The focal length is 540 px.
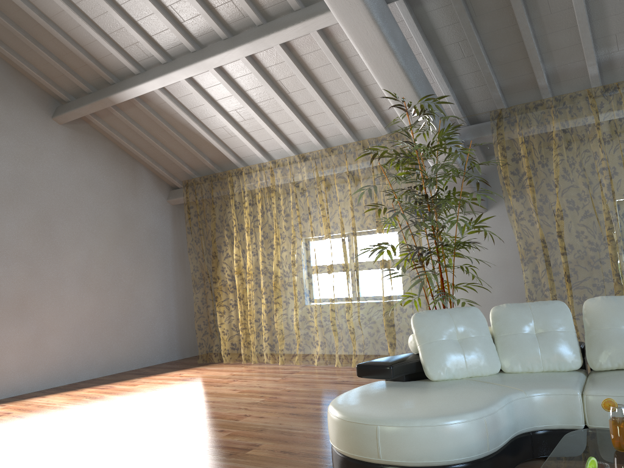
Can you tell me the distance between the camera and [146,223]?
7746 mm

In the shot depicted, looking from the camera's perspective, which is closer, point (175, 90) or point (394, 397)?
point (394, 397)

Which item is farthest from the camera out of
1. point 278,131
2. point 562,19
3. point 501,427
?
point 278,131

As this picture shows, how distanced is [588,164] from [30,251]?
9.90m

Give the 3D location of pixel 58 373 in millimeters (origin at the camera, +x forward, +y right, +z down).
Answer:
(6397, -2997, 1648)

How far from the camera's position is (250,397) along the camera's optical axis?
4.94 m

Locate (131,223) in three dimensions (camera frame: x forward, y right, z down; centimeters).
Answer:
(752, -251, -15)

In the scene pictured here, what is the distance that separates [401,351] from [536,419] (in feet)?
34.3

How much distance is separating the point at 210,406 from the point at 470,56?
3938mm

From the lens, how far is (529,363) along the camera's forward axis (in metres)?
3.20

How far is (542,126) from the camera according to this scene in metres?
11.0

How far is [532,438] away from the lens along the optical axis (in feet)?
9.11

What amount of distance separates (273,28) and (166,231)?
13.4ft

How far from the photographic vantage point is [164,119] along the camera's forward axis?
6.72 meters

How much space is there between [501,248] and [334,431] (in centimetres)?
410

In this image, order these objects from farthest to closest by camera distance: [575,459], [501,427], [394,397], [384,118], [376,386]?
[384,118] > [376,386] > [394,397] > [501,427] > [575,459]

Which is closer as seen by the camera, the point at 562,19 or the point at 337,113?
the point at 562,19

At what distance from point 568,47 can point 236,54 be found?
3.00 metres

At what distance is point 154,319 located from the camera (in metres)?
7.67

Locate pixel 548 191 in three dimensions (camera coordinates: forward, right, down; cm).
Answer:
(1117, 488, -89)

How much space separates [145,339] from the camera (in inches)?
295

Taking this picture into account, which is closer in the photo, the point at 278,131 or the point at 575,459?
the point at 575,459

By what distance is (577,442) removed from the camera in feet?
7.08
